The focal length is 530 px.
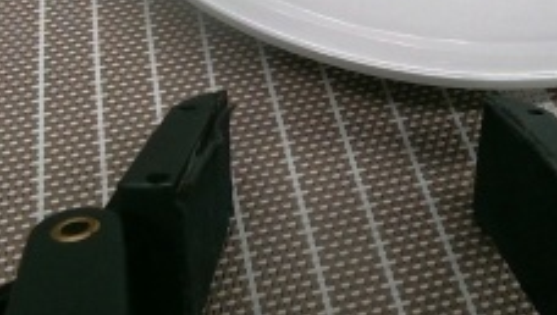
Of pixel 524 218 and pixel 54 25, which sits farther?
pixel 54 25

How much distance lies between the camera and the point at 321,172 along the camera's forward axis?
11.2cm

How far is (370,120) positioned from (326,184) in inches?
0.72

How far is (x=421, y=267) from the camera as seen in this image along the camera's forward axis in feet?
0.338

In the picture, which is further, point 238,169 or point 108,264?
point 238,169

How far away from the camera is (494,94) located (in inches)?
4.73

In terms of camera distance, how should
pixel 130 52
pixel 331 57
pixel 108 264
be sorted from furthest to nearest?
pixel 130 52, pixel 331 57, pixel 108 264

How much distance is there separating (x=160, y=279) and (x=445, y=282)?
0.185ft

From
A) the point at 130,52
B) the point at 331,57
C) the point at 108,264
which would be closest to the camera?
the point at 108,264

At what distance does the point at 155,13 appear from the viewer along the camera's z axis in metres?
0.132

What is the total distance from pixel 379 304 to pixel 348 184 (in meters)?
0.024

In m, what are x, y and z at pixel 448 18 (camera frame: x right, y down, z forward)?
(0.040, -0.033, 0.121)

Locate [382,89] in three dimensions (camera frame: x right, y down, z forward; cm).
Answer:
(2.4, -1.6, 12.0)

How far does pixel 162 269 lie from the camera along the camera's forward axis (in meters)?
0.071

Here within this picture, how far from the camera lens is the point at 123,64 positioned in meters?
0.125

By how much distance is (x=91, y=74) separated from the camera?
124 millimetres

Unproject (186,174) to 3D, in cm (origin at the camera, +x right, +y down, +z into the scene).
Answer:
(-1.2, 0.2, 7.3)

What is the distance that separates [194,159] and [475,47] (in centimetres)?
6.2

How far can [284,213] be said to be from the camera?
0.108 meters

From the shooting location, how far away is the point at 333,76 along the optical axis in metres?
0.122

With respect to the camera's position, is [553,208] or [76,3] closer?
[553,208]

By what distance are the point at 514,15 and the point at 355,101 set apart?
44 mm

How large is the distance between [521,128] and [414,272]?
3.6cm
